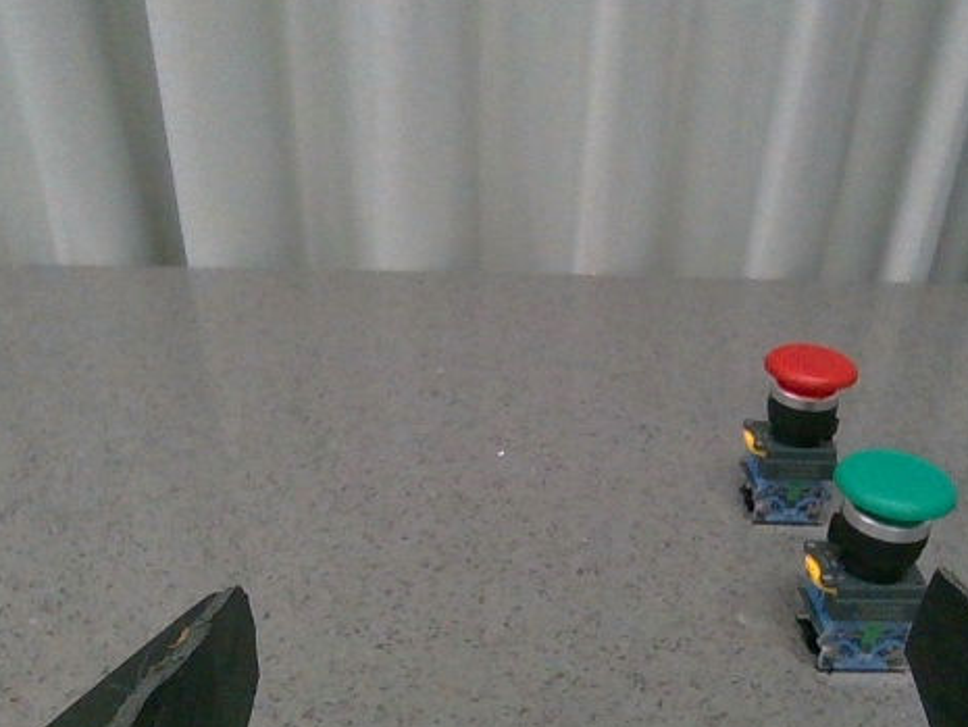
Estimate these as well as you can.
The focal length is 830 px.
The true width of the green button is 3.6 cm.
